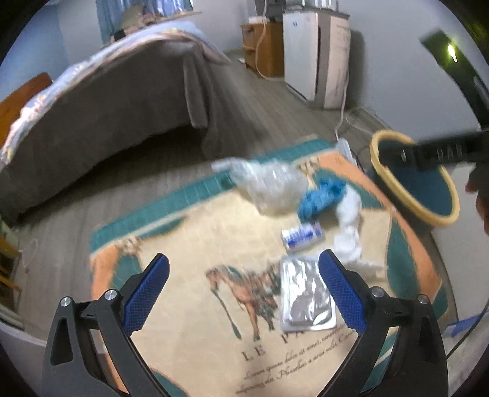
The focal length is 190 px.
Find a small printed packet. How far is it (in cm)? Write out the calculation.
Location: (302, 236)
Edges: (299, 225), (306, 248)
Span in pixels = √((306 - 299)² + (248 - 225)²) = 24 px
Real span ≈ 3.2 cm
Depth = focal length · real span / span in pixels = 190 · 3.2 / 24 = 25.3 cm
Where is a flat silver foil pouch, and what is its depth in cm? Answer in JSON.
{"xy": [307, 296], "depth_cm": 19.1}
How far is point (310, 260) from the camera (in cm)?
22.1
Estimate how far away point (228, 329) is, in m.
0.183
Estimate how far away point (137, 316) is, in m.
0.065
